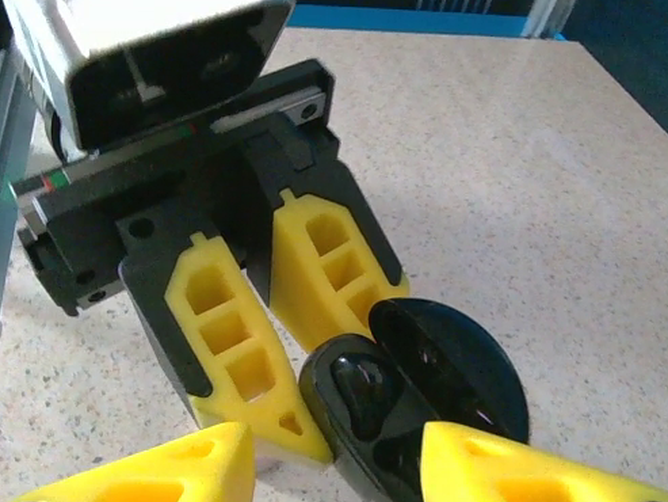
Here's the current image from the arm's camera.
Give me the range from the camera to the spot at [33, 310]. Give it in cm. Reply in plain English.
The camera is 34.9 cm from the spot at [33, 310].
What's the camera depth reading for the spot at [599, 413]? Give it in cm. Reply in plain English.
About 37.4 cm.
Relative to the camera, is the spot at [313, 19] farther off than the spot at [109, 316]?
Yes
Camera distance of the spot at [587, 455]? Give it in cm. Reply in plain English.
Roughly 35.2 cm.
